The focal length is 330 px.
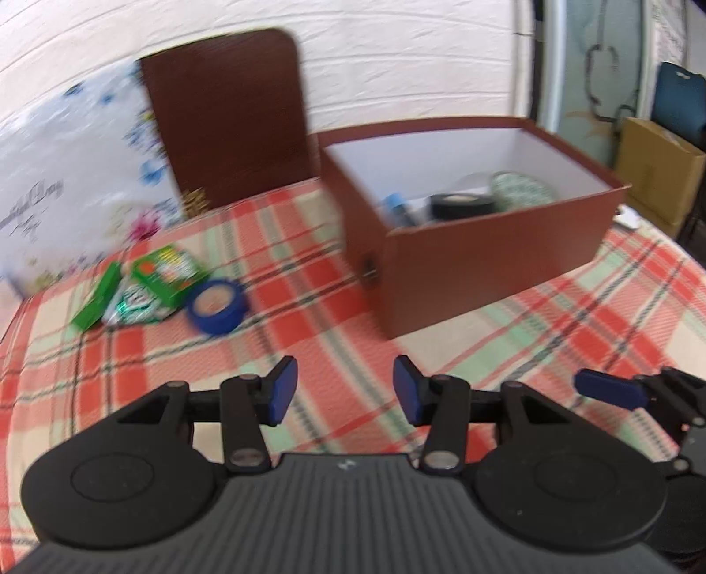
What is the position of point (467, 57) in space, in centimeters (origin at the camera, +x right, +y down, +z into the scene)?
(23.7, -43.5, 48.3)

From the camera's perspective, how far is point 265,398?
0.098 metres

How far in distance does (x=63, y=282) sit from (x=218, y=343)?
0.315m

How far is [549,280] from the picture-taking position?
291 mm

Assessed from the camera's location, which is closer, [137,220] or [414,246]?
[414,246]

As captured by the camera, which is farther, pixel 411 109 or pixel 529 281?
pixel 411 109

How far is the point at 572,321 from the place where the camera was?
24.8 cm

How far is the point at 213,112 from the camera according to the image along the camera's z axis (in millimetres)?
365

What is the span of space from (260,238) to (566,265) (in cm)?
33.7

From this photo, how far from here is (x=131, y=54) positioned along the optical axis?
0.278 m

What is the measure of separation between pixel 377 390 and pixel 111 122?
0.434 metres

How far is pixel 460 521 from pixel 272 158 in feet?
1.549

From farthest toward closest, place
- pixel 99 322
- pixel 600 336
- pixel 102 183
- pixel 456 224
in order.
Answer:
pixel 102 183 → pixel 99 322 → pixel 600 336 → pixel 456 224

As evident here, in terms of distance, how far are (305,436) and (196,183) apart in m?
0.367

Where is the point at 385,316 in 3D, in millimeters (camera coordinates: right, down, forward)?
(30, 22, 237)

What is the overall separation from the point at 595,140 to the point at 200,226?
1.166 m

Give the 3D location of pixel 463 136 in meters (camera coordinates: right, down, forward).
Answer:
(0.145, -0.181, 0.351)

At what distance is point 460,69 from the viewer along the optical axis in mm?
494

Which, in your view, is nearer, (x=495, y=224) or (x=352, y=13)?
(x=495, y=224)

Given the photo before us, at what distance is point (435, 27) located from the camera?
1.392ft

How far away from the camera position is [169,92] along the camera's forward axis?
1.053 feet

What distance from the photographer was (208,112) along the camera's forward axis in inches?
14.22

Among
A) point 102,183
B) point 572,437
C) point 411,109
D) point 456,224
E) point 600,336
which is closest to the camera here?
point 572,437
